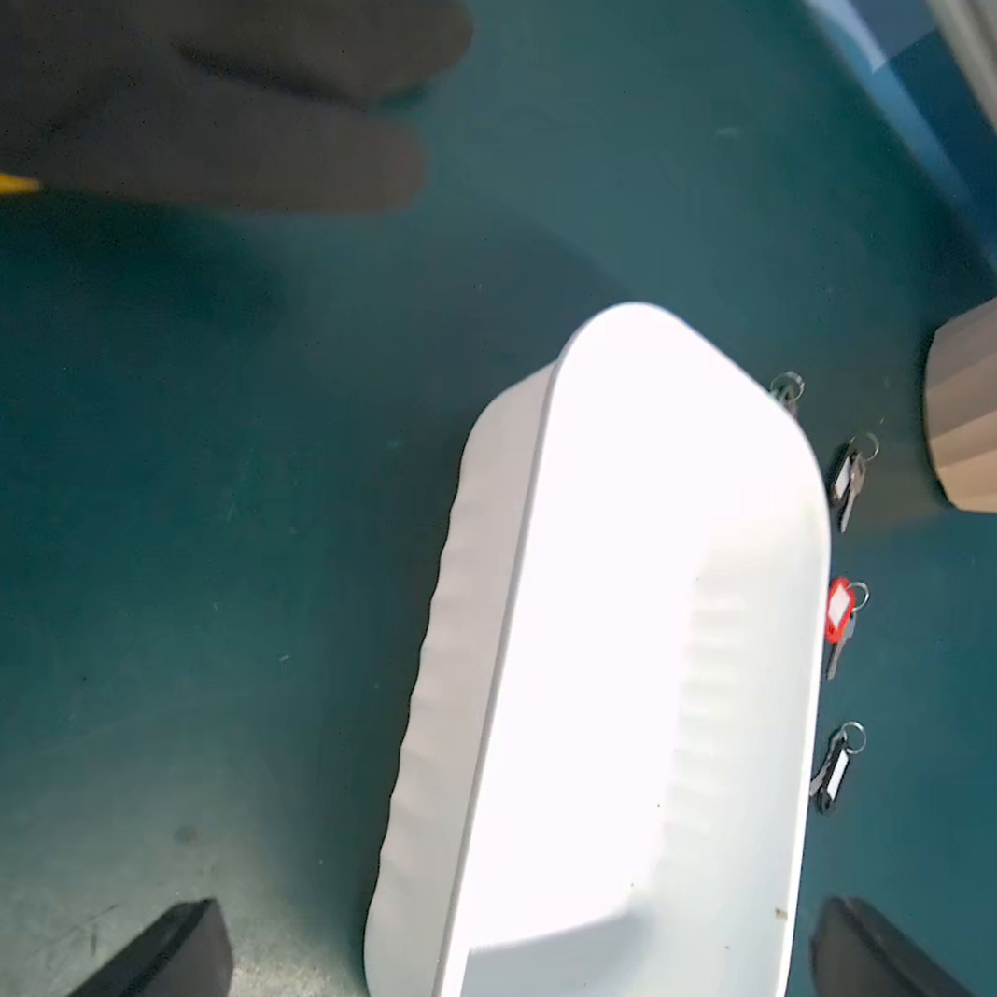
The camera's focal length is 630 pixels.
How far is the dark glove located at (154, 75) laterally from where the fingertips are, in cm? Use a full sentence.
The left/right displacement of the dark glove located at (154, 75) relative to the tool tip is 8.4 cm left.

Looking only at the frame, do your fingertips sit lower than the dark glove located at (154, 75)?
Yes.

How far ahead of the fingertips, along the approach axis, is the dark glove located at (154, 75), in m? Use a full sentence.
The approach depth from the fingertips to the dark glove located at (154, 75) is about 0.111 m.

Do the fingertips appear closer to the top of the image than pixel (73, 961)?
Yes.

